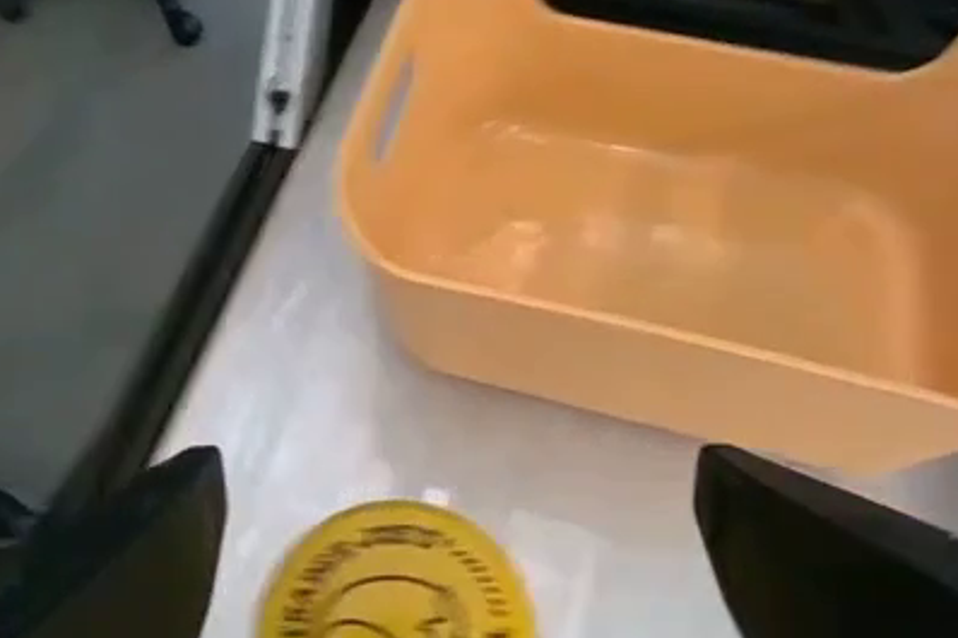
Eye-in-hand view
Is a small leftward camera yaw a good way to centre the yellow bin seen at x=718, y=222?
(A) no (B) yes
(A) no
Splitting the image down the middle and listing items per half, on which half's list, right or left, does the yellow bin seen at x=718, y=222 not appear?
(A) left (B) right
(A) left
